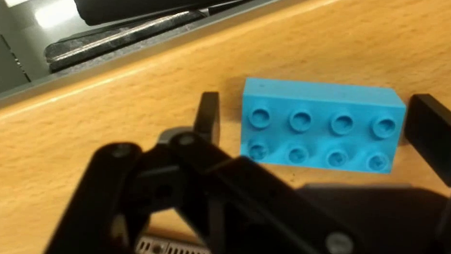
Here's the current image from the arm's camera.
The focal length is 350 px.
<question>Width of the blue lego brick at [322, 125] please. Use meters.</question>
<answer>approx. 0.037 meters</answer>
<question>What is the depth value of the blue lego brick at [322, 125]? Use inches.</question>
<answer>approx. 5.8 inches</answer>
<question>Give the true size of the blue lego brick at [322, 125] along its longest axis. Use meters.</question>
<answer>approx. 0.065 meters</answer>
